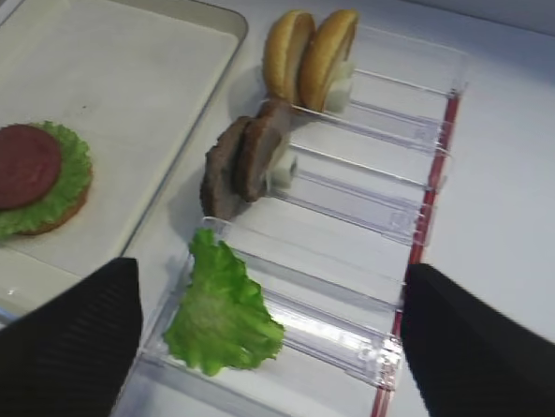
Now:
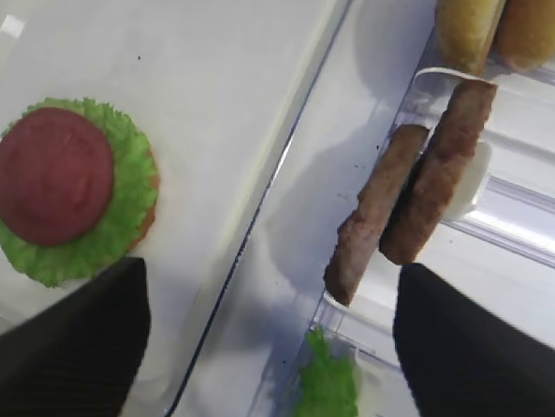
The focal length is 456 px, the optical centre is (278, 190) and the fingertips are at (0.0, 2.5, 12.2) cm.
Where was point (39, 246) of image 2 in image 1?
out of view
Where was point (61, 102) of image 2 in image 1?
[27, 124]
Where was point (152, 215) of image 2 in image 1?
[84, 197]
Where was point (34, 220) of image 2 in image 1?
out of view
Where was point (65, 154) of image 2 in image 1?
[26, 152]
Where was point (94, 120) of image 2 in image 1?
[50, 133]
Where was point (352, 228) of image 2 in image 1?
[213, 150]
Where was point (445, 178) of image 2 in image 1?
[258, 125]
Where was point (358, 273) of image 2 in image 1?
[216, 176]
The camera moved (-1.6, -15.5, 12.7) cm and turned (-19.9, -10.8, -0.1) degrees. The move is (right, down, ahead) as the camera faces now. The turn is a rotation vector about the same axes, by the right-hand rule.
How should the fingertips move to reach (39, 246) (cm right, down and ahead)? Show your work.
Match in image 1: out of view, so can't triangulate
Depth ≈ 28.0 cm
Right of the camera ≈ -14.5 cm
Down from the camera ≈ 3.4 cm
Offset = (right, down, depth) - fingertips = (-14.5, 3.4, 28.0) - (0.0, 2.5, 12.2) = (-14.5, 0.9, 15.8) cm
Between the fingers? no
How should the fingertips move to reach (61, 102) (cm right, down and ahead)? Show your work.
Match in image 1: (27, 124)
Lens distortion: small
With the camera's turn undone = (27, 124) rotated by (19.9, 10.8, 0.1) degrees = (109, -41)
Disparity in y = -41 - 102 = -143 px
Pixels from centre = -41 - 190 = -231 px
Depth = (focal length · move down - pixels from centre · move ahead) / disparity = (456 · (-15.5) - (-231) · 12.7) / (-143) = (-7068 - (-2933.7)) / (-143) = -4134.3 / (-143) = 28.9 cm
Right of the camera = (x - centre x) · depth / focal length = (61 - 278) · 28.9 / 456 = -13.8 cm
Down from the camera = (y - centre y) · depth / focal length = (102 - 190) · 28.9 / 456 = -5.6 cm
Offset = (right, down, depth) - fingertips = (-13.8, -5.6, 28.9) - (0.0, 2.5, 12.2) = (-13.8, -8.1, 16.7) cm
Between the fingers? no
